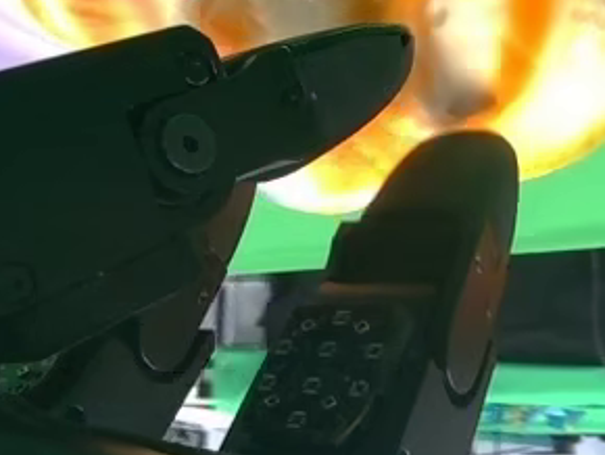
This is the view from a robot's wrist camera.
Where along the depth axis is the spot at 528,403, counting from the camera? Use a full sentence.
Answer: The spot at 528,403 sits 836 mm from the camera.
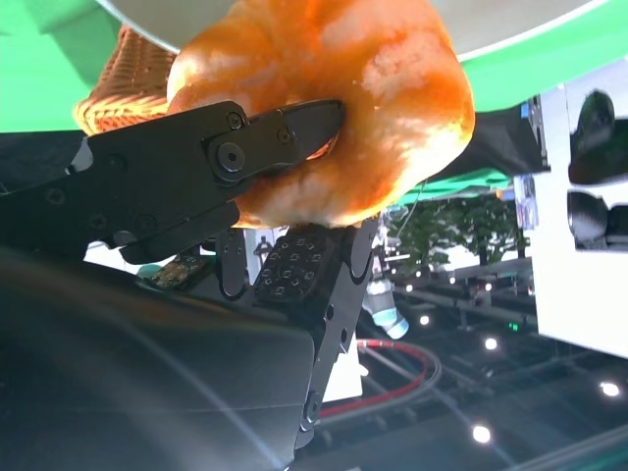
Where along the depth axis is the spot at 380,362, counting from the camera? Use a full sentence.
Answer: The spot at 380,362 sits 6165 mm from the camera.
